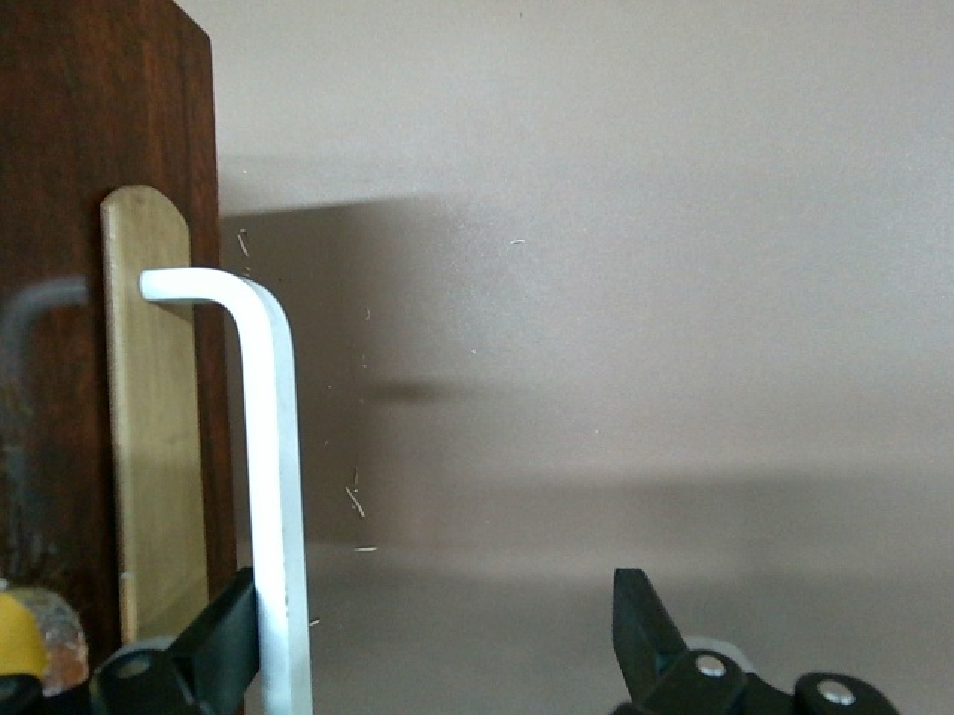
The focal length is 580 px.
What would it take, sideways and vertically, for the arm to point at the white bar located at (279, 493)? Use cm. No need to be exact. Positive means right and down.
Answer: [-4, -3]
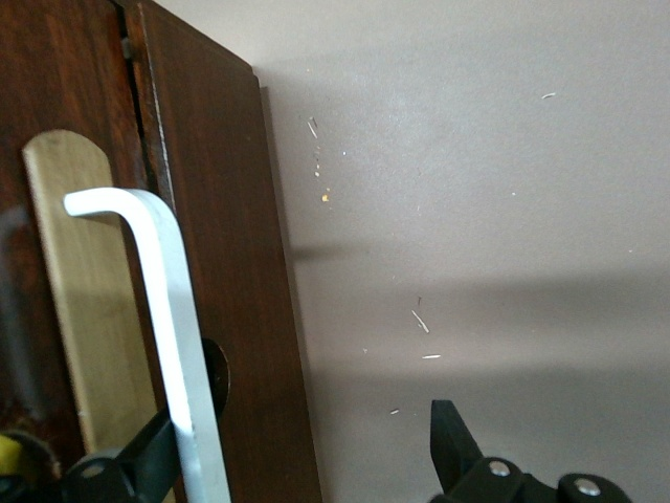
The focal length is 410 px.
What would it take, sideways and vertically, for the arm to point at the white bar handle located at (157, 303)? Use cm. No need to be exact. Use signs: + is right and down.
Answer: [-4, -5]
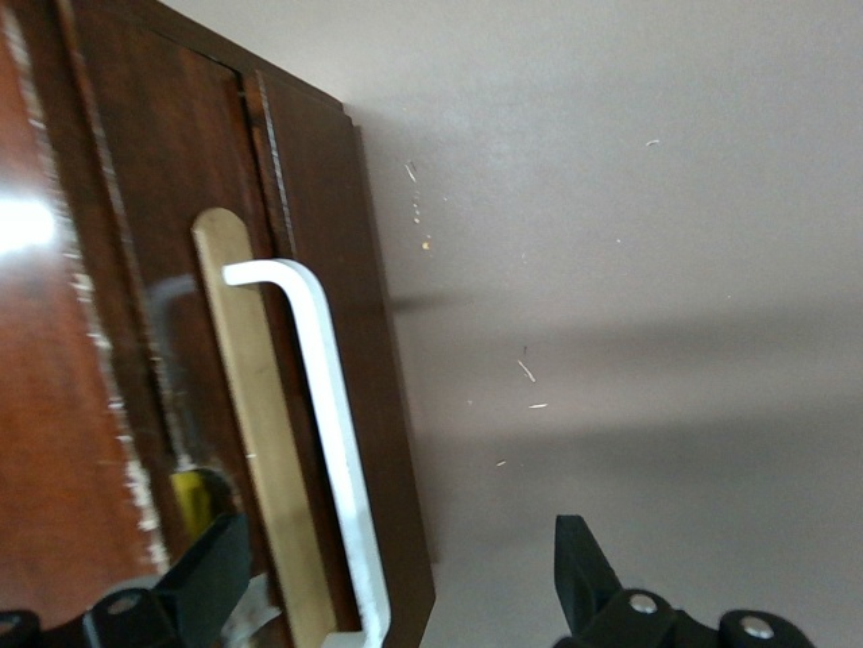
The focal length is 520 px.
What would it take, sideways and vertically, for the arm to point at the white handle located at (331, 432)? Use cm. No need to be exact. Positive means right and down.
Answer: [-3, -2]
